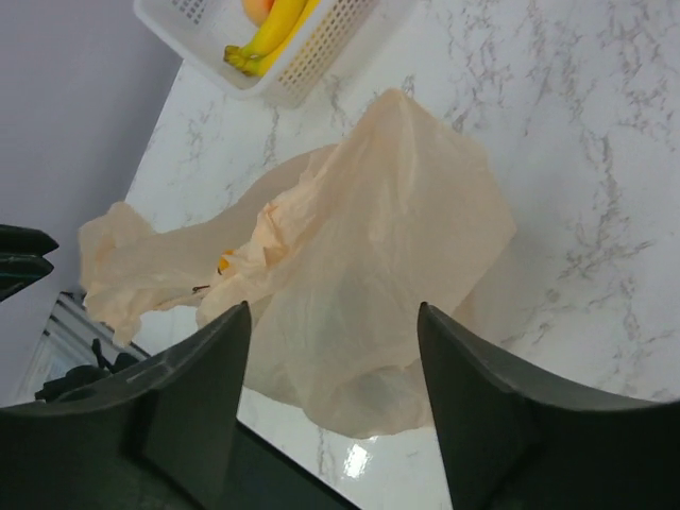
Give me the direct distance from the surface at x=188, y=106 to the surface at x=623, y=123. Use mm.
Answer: 611 millimeters
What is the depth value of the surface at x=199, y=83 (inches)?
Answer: 27 inches
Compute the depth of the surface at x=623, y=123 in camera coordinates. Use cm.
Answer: 40 centimeters
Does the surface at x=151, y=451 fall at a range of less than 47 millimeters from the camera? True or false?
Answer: false
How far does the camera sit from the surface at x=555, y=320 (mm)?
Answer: 391 millimeters
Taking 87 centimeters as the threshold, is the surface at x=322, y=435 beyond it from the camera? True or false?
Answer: false
